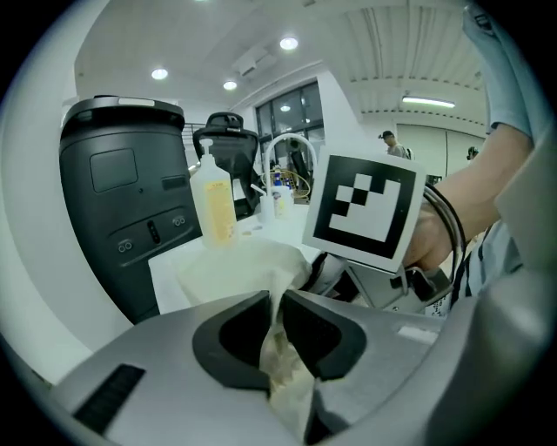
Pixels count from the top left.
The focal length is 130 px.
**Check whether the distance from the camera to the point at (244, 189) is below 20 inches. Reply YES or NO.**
NO

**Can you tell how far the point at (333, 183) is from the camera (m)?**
0.074 metres

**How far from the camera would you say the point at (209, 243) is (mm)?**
353 millimetres

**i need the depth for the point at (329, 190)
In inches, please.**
3.0 inches

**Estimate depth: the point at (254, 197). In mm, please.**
1127 millimetres

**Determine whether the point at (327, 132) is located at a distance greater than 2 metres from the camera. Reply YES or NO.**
YES

